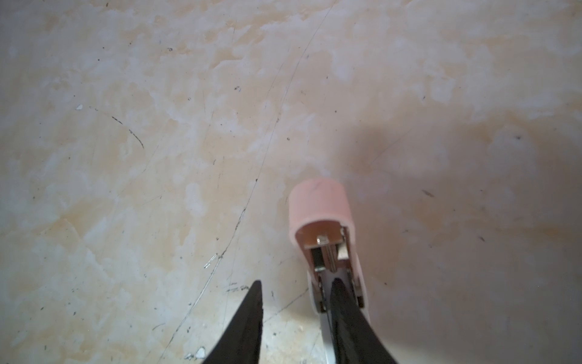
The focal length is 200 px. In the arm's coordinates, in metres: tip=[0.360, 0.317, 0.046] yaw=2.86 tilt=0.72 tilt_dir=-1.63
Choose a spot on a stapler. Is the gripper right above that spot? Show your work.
Stapler: pixel (320, 207)
Where the gripper would land: (303, 277)
Error right in the image ≈ 0.017 m
Error up in the image ≈ 0.033 m
Image right, in the arm's axes = (cos(yaw), sin(yaw)) = (cos(2.86), sin(2.86)) = (-0.961, 0.278)
Image up, in the arm's axes = (-sin(yaw), cos(yaw)) = (-0.278, -0.961)
Move = error right * image right + error up * image up = 0.017 * (-0.961, 0.278) + 0.033 * (-0.278, -0.961) = (-0.026, -0.027) m
Goal = tip + move = (0.360, 0.317) + (-0.026, -0.027) = (0.334, 0.290) m
Length of the move = sqrt((-0.026)^2 + (-0.027)^2) = 0.037 m
Lined up (within 0.02 m)? 0.037 >= 0.02, so no
